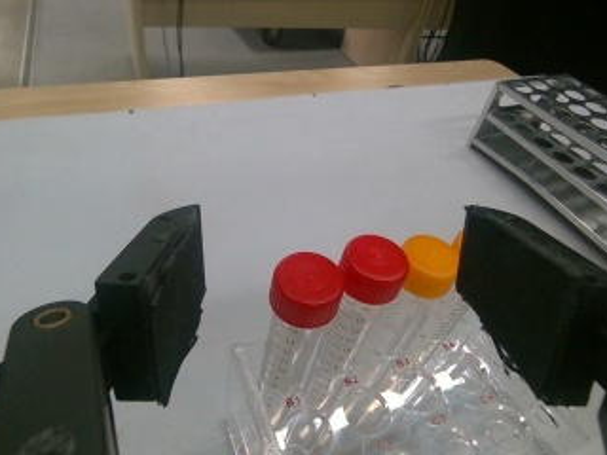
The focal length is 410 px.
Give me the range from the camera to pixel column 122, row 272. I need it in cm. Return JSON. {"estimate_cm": 6.7}
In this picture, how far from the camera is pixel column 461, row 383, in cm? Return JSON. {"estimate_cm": 16.7}
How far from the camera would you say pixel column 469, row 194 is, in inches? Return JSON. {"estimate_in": 15.0}
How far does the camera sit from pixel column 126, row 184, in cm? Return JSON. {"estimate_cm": 31.7}
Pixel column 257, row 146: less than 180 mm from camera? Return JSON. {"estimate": false}
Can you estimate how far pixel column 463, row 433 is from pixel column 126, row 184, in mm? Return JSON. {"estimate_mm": 280}
